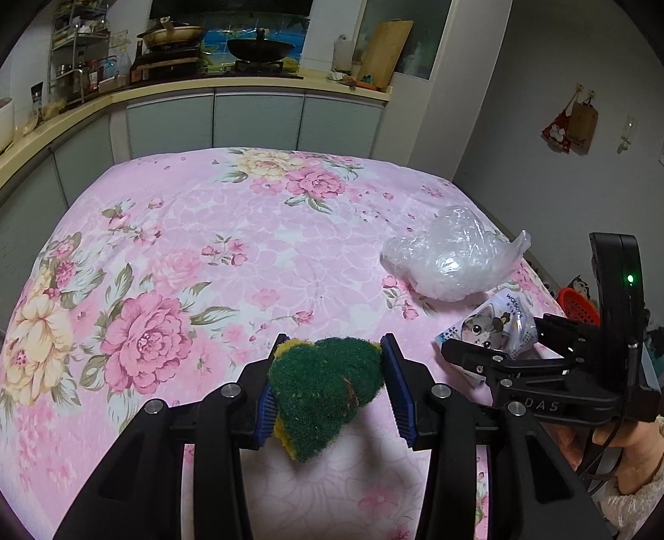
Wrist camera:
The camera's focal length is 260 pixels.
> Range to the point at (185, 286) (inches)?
Approximately 7.1in.
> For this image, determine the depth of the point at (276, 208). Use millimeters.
Approximately 275mm.
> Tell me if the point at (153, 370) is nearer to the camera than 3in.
No.
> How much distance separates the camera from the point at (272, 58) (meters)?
Approximately 0.909m.
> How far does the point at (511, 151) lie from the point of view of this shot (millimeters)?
Approximately 1650mm.
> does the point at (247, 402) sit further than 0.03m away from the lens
Yes.
